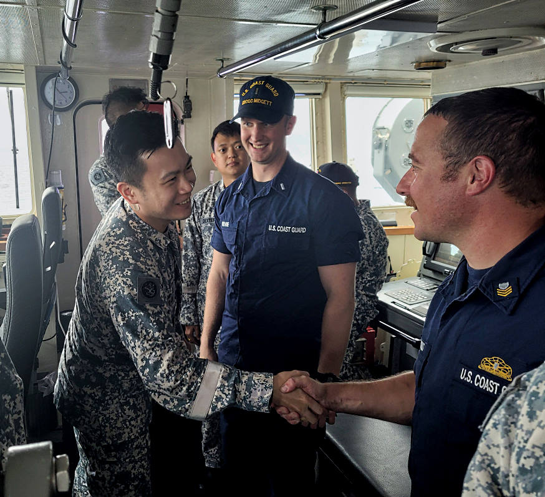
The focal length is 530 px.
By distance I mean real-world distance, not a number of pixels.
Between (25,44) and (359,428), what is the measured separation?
3.07 meters

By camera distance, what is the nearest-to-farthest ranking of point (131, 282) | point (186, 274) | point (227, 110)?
point (131, 282) < point (186, 274) < point (227, 110)

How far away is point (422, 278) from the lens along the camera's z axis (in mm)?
4086

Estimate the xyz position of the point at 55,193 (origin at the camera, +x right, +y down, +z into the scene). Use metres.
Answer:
(-1.35, -0.34, 3.28)

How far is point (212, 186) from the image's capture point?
3.35 meters

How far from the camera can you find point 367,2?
7.55 feet

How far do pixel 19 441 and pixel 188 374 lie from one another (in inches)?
26.4

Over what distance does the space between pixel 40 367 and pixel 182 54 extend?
114 inches

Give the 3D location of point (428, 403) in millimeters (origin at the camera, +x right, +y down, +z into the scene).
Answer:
(378, 377, 1279)

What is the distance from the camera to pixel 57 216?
10.8 ft

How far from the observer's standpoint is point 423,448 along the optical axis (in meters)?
1.29

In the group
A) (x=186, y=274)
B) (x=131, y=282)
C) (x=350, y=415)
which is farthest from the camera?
(x=186, y=274)

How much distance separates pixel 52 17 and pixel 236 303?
1.64 metres

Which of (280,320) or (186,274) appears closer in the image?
(280,320)

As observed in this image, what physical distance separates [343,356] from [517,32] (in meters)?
1.87

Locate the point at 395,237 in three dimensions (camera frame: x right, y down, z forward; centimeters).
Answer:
(129, -12, 553)

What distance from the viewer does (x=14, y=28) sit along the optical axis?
9.25 feet

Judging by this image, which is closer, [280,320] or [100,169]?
[280,320]

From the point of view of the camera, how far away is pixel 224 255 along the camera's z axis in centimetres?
256

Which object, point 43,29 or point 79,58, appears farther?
point 79,58

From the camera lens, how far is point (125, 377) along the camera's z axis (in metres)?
1.88

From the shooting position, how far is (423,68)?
387 cm

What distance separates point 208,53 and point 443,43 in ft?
4.98
